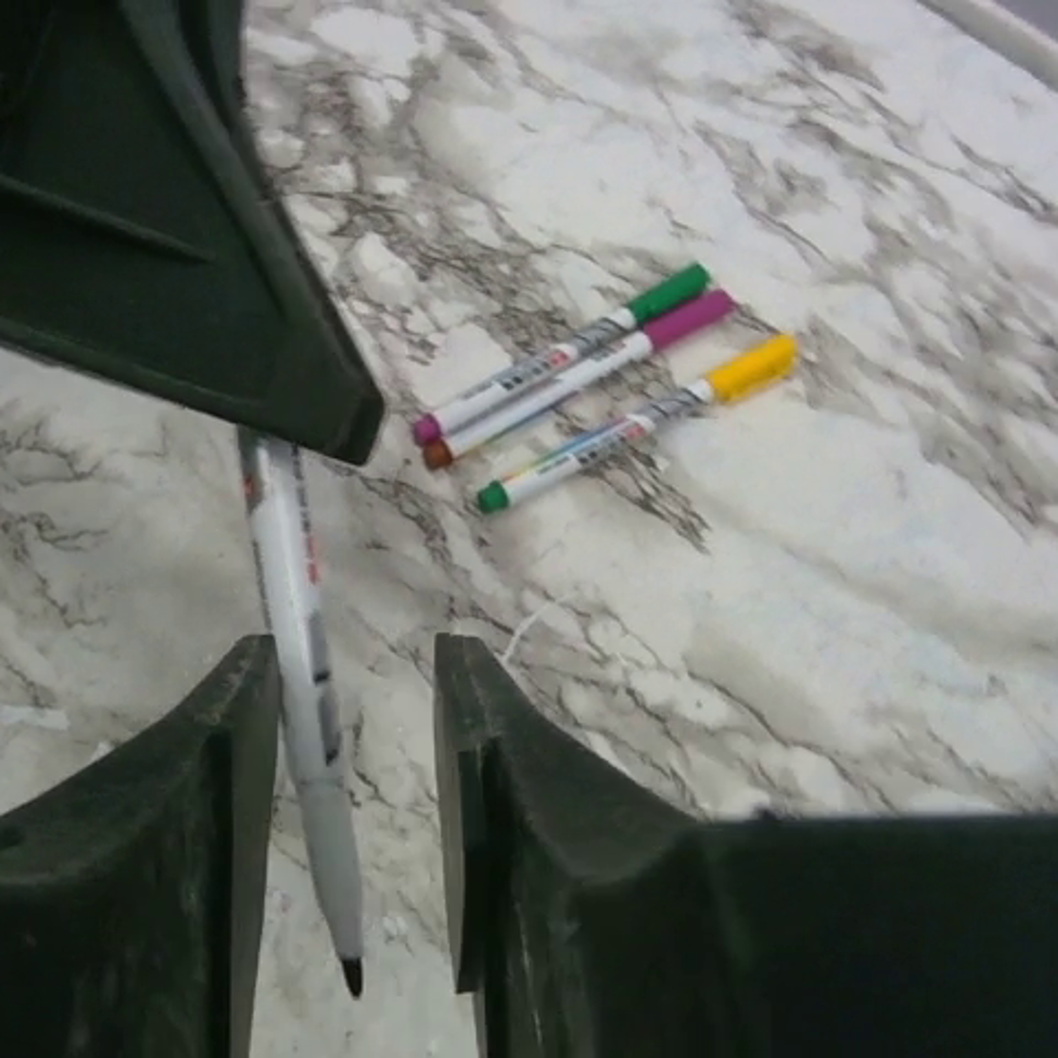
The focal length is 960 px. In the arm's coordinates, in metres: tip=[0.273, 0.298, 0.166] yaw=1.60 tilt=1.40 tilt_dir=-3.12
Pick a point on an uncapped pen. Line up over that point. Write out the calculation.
Uncapped pen: pixel (303, 640)
Going straight down, the gripper lands at: (356, 853)
Offset right in the picture ≈ -0.009 m
Offset up in the picture ≈ 0.006 m
Picture right, in the arm's axes = (cos(yaw), sin(yaw)) = (cos(1.60), sin(1.60)) = (-0.029, 1.000)
Picture up, in the arm's axes = (-sin(yaw), cos(yaw)) = (-1.000, -0.029)
Move = offset right * picture right + offset up * picture up = -0.009 * (-0.029, 1.000) + 0.006 * (-1.000, -0.029) = (-0.006, -0.009) m
Target = tip + move = (0.273, 0.298) + (-0.006, -0.009) = (0.267, 0.289) m
Length of the move = sqrt((-0.006)^2 + (-0.009)^2) = 0.011 m
Lined up to begin with (within 0.02 m)? 0.011 < 0.02, so yes
